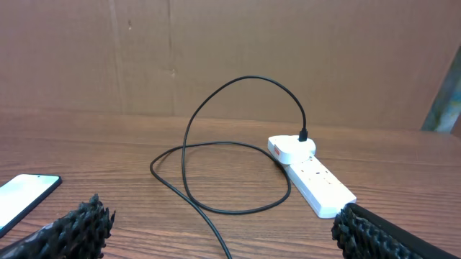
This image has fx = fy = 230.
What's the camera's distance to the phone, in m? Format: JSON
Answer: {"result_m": 0.351}
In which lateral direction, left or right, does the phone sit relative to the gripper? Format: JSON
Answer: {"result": "left"}
